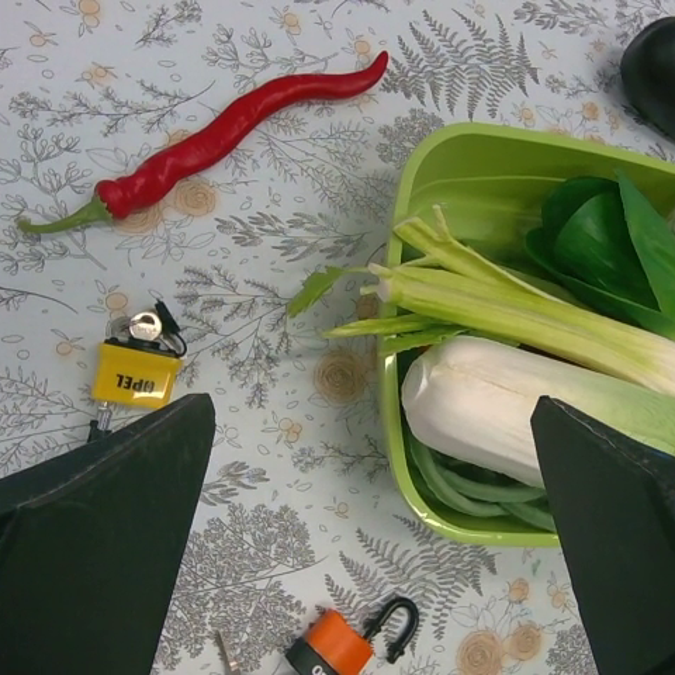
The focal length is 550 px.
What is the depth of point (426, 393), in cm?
29.6
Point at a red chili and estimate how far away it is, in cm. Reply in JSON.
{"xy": [118, 197], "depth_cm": 33.9}
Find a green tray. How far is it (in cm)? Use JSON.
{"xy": [491, 175], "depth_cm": 42.2}
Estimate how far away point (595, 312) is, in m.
0.36
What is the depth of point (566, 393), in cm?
30.6
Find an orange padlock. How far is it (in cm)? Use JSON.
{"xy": [331, 647], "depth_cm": 35.5}
